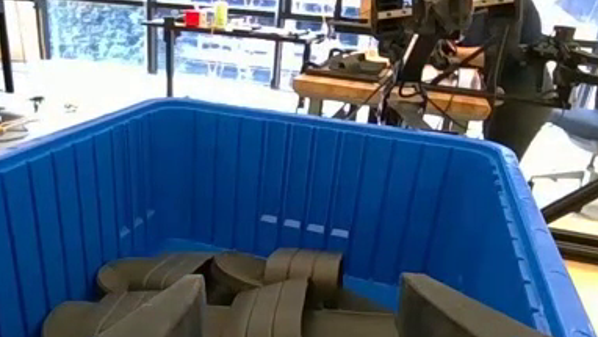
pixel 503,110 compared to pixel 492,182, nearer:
pixel 492,182
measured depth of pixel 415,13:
0.72 metres
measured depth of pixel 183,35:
5.22 metres
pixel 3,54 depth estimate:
4.27 metres
